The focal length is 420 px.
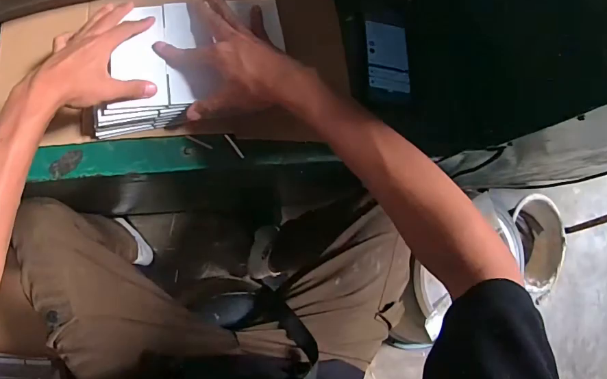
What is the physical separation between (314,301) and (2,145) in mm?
471

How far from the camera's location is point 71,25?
1.636ft

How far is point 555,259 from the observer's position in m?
1.26

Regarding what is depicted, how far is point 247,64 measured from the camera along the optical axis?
41.4 centimetres

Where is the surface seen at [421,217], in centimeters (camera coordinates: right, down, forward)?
(10.4, 2.3, 35.5)

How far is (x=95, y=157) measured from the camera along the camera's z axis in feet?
1.60

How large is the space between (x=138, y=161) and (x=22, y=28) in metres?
0.29

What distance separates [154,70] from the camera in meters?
0.46

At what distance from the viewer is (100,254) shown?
556 millimetres

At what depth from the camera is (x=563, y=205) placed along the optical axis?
5.219 feet

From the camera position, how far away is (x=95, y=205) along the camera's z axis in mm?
1001

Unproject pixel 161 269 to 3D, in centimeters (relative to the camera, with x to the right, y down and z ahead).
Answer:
(-38.5, 22.3, 109.5)

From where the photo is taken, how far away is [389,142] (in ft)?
1.25

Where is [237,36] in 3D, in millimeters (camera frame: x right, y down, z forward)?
(-66, -170, 440)

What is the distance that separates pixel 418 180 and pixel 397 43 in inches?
12.60
